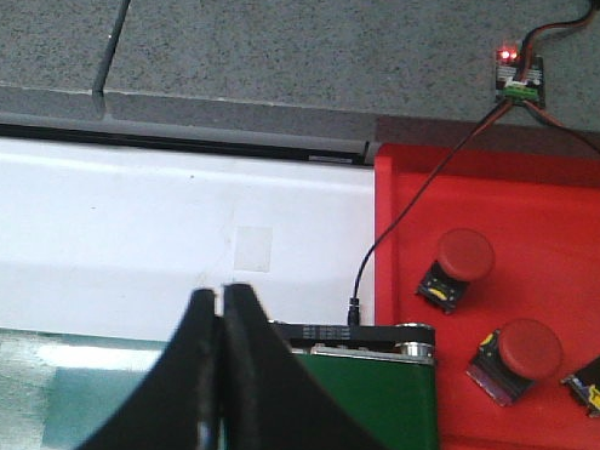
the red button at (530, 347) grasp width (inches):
1.4
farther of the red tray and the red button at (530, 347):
red tray
